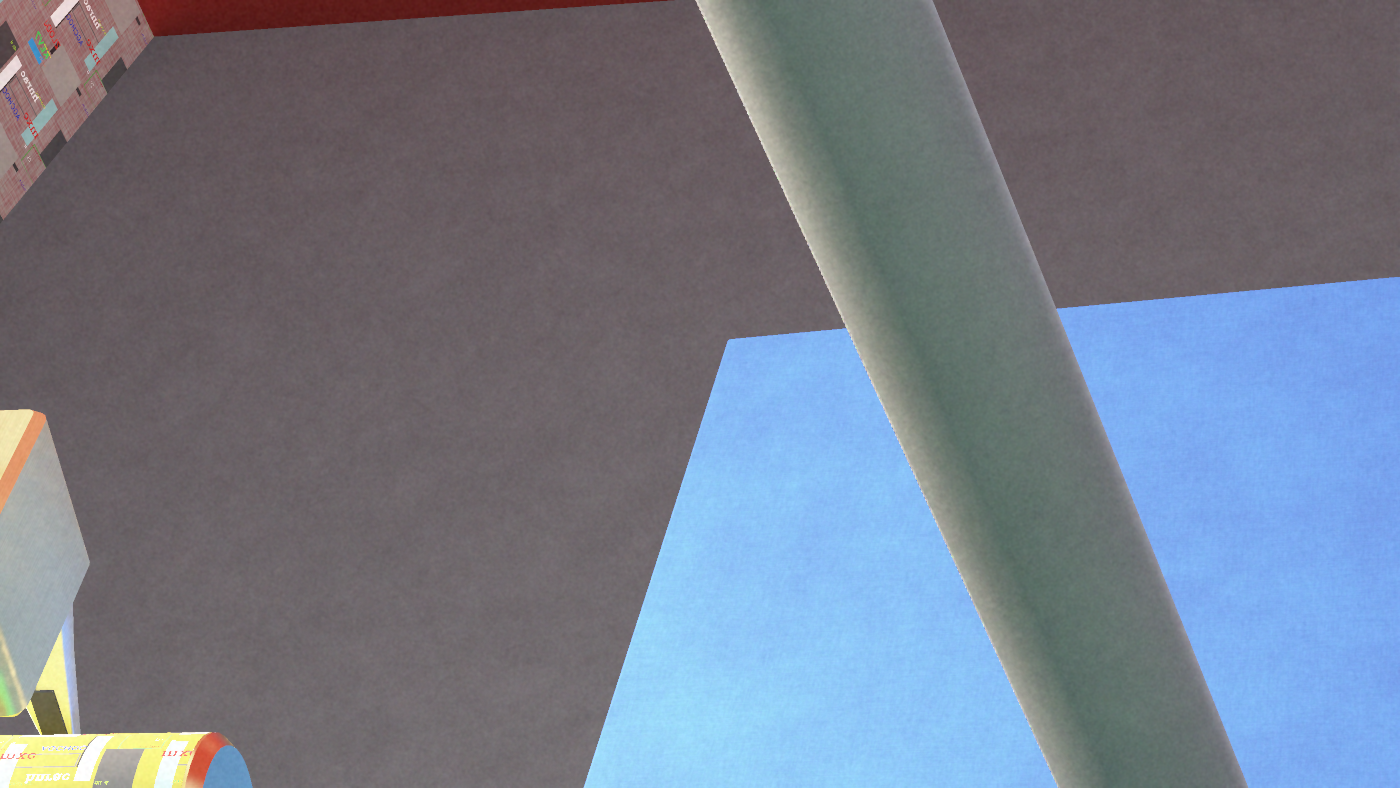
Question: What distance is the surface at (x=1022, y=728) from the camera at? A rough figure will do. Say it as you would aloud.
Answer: One hundred twenty centimetres.

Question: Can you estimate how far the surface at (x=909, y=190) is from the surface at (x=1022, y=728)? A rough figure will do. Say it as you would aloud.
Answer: Fifty-seven centimetres.

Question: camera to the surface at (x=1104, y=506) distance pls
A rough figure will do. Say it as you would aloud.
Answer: Seventy-four centimetres.

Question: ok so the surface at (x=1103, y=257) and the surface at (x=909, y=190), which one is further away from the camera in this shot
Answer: The surface at (x=1103, y=257).

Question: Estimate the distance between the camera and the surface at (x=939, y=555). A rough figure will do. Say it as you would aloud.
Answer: One hundred thirty centimetres.

